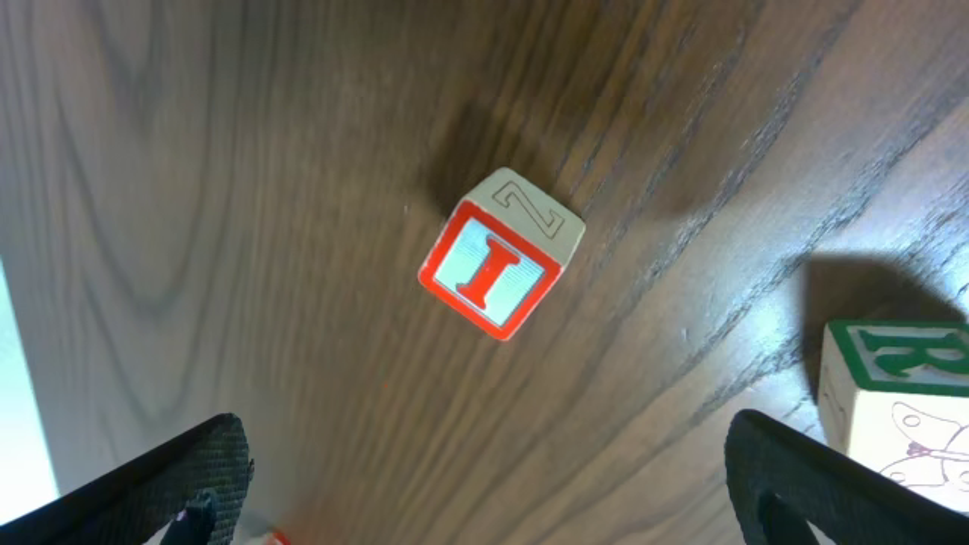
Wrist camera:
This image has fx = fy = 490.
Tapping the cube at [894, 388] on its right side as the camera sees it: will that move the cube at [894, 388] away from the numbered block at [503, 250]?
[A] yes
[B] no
B
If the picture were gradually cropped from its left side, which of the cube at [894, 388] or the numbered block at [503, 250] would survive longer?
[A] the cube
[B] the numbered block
A
